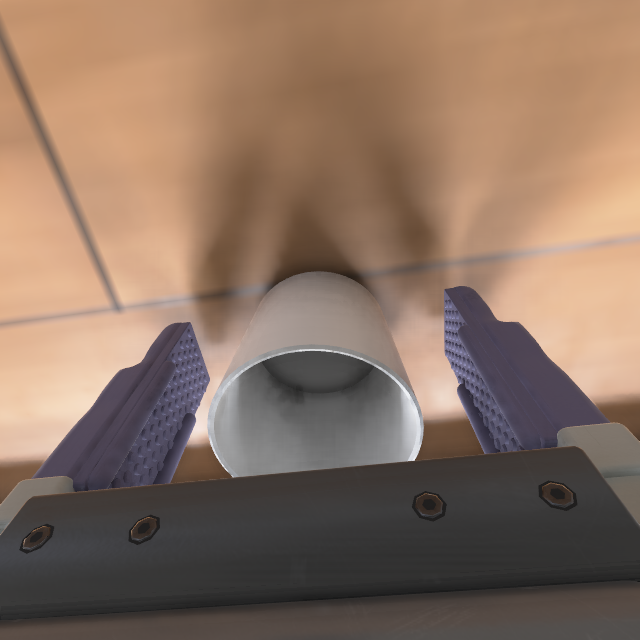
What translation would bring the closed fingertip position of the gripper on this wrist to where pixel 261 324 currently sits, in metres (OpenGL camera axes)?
(-0.017, 0.005, 0.035)

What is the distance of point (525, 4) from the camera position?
4.43 inches

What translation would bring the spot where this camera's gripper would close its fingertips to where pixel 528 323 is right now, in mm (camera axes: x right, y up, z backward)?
(85, 5, -7)

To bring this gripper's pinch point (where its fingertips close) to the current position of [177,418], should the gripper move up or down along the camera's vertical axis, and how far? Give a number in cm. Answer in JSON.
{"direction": "down", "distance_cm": 2.6}

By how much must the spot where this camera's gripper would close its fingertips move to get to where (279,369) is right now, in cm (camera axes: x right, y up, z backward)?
(-1.6, -1.4, -0.8)

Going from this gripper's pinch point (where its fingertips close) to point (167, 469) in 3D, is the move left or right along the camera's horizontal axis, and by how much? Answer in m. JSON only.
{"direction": "left", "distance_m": 0.045}

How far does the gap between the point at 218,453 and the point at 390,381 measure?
63mm

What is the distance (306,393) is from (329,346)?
7.5 cm

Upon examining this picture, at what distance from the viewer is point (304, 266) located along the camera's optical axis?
150 mm

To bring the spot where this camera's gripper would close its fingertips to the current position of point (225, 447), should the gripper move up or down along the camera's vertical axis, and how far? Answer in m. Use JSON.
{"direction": "down", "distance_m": 0.031}

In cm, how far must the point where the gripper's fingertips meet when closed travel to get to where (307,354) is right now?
1.0

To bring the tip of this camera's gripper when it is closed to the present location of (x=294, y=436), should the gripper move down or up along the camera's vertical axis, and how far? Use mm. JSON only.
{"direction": "down", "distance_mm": 36}

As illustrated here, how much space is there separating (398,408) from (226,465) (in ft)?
0.185

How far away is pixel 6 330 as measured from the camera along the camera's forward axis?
16.6cm

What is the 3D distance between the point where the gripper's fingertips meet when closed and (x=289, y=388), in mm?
28

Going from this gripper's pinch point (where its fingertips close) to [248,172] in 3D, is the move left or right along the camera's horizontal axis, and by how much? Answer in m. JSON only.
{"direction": "left", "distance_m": 0.024}

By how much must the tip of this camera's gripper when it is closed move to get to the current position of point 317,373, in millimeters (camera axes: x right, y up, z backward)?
(-1, -15, -9)

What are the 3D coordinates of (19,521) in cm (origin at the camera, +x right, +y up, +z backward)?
(-5.0, -3.4, -6.6)

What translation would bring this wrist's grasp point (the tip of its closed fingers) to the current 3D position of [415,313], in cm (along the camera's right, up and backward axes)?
(3.9, 0.9, -0.5)

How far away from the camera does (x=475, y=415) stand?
4.57 inches
